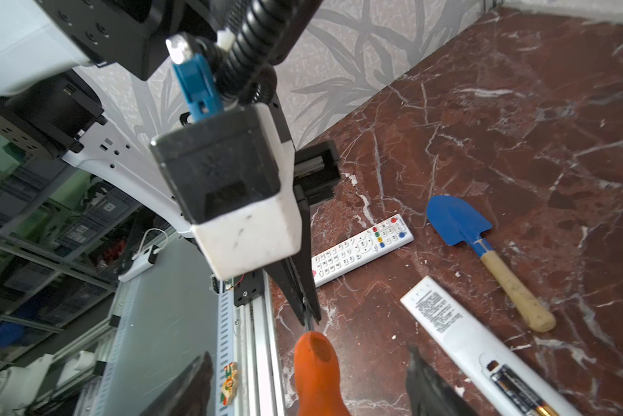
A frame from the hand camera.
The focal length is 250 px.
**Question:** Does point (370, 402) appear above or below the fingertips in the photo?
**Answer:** In the photo, point (370, 402) is below the fingertips.

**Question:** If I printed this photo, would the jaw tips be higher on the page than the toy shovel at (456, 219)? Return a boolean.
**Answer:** False.

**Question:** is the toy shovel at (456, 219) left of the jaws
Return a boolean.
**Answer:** false

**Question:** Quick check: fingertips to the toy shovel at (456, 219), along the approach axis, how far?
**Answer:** The toy shovel at (456, 219): 26.0 cm.

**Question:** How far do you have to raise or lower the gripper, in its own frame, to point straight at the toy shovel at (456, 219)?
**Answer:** The gripper should go 6.9 cm down.

